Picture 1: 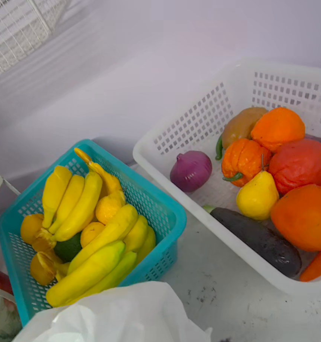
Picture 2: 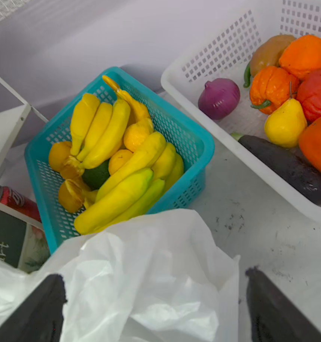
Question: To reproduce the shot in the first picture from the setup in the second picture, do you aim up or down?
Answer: up

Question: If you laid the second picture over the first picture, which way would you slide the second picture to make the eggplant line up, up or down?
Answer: down

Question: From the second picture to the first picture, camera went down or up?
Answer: up

